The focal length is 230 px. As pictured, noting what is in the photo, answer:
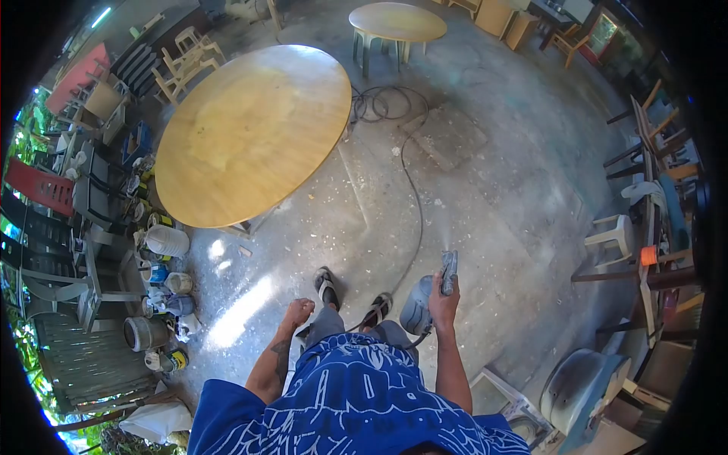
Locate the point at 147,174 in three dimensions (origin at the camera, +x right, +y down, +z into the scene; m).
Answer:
(-1.932, -0.540, 1.429)

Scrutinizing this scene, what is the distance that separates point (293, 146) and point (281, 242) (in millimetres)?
690

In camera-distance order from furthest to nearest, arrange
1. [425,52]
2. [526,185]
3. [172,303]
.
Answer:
[425,52], [526,185], [172,303]

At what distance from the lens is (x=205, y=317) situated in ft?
4.206

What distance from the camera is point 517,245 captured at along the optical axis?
1.244 m

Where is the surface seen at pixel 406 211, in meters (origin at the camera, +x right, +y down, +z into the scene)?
(0.289, -0.127, 1.341)

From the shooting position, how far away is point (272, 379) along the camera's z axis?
1.126ft

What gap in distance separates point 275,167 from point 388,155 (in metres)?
0.805

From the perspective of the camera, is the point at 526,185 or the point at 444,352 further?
the point at 526,185

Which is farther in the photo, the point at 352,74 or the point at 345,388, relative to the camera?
the point at 352,74

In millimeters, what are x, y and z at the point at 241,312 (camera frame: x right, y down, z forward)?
(-739, 513, 1299)

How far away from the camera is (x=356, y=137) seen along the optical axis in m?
1.447

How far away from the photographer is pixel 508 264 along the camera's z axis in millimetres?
1219

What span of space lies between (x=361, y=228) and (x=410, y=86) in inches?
45.59

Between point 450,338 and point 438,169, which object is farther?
point 438,169

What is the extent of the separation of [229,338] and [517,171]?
7.463ft

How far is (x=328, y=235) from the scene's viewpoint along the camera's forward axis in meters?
1.344

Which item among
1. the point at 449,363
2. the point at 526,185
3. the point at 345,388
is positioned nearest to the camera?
the point at 345,388

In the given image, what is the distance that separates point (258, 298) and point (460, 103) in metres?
1.968

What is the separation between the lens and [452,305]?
1.429ft

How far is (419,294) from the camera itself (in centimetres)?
54.7

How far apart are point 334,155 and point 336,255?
622 millimetres

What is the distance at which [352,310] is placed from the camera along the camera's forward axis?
126.6cm
